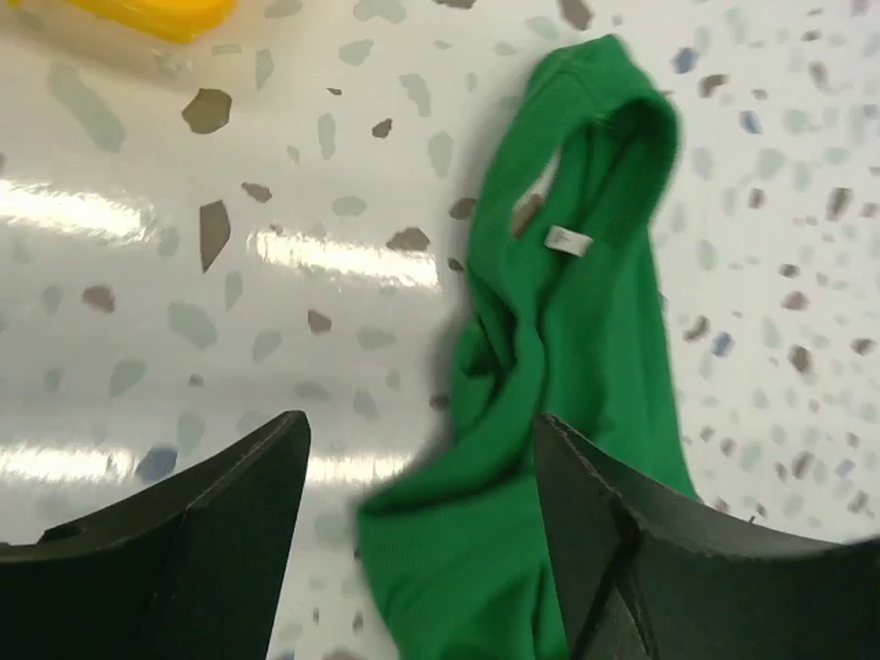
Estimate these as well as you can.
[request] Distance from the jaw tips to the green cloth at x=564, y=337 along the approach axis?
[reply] Around 8.9 centimeters.
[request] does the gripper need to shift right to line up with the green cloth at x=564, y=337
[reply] Yes.
